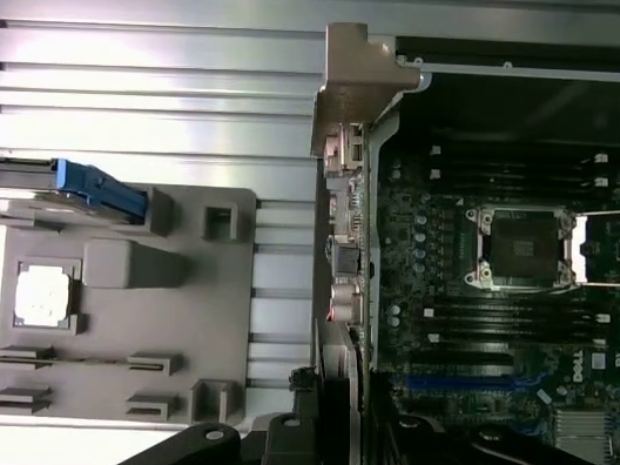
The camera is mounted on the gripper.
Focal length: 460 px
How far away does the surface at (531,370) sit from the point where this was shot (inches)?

15 inches

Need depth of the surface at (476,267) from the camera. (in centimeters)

40 centimeters

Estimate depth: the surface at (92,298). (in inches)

16 inches

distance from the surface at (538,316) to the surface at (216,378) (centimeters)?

28 centimeters

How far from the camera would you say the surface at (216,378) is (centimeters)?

40 centimeters

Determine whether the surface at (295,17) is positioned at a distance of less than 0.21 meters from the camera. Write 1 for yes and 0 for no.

0

